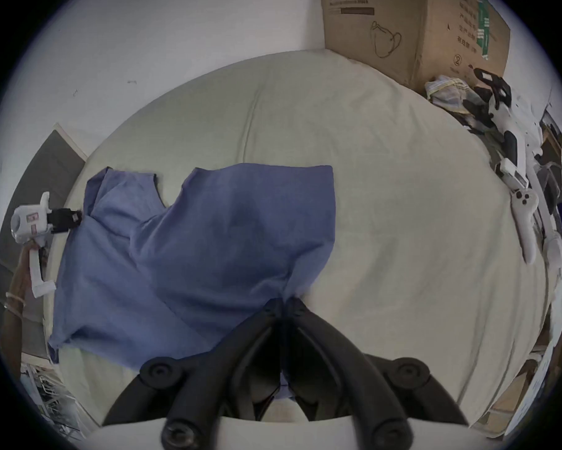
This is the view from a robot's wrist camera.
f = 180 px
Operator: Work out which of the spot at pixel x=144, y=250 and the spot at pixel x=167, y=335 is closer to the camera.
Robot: It looks like the spot at pixel x=167, y=335 is nearer.
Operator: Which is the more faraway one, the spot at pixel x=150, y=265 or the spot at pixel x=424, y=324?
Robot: It's the spot at pixel x=150, y=265.
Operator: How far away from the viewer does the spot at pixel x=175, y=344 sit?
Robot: I'd say 11.6 cm.
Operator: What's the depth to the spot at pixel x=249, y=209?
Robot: Around 16.0 cm.
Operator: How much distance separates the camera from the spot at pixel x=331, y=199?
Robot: Approximately 15.5 cm.
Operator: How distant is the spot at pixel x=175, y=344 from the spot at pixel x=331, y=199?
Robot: Somewhere around 19.8 cm.
